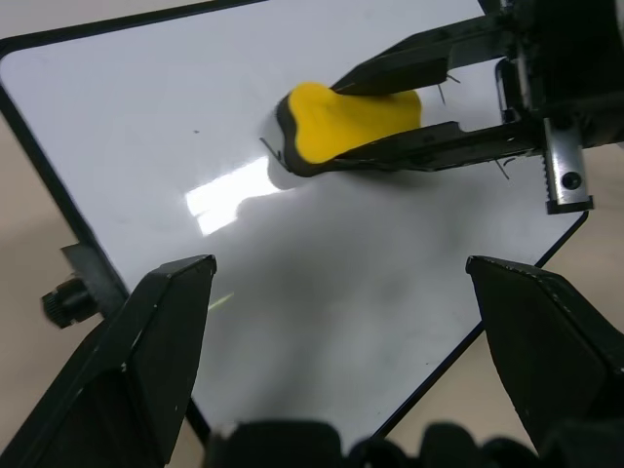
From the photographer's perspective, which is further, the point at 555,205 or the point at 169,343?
the point at 555,205

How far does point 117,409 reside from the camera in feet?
0.198

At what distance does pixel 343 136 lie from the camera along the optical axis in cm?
15.3

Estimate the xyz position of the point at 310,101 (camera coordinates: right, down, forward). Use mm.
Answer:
(-1, -53, 153)

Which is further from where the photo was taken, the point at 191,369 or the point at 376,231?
the point at 376,231

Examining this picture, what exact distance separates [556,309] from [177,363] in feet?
0.239

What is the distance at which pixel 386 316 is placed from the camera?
156mm

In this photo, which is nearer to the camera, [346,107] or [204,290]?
[204,290]

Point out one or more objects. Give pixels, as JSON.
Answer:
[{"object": "board", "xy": [323, 323]}]

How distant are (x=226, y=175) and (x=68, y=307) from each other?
2.70 inches

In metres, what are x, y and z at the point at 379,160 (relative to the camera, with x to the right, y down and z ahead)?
(0.026, -0.029, 0.150)

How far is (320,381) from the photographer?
13.7 centimetres

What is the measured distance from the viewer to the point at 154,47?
14.1cm

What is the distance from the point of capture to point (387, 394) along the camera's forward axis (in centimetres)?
14.7

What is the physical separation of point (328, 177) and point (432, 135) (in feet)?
0.149

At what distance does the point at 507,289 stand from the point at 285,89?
12.4cm

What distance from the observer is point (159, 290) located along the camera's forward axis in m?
0.073

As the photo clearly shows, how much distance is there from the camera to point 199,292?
93 mm
